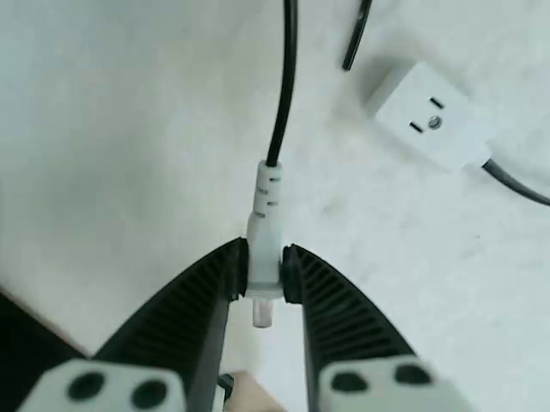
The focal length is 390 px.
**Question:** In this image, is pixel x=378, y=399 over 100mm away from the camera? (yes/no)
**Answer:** no

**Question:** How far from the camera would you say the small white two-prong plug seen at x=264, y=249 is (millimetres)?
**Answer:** Depth: 127mm.

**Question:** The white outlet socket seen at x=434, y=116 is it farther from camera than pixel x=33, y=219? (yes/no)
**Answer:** no

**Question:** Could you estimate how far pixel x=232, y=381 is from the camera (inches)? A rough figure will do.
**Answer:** 9in or so.

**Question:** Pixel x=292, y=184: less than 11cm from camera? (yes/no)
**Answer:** no

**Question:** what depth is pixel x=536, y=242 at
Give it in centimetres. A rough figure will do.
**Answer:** Approximately 20cm.

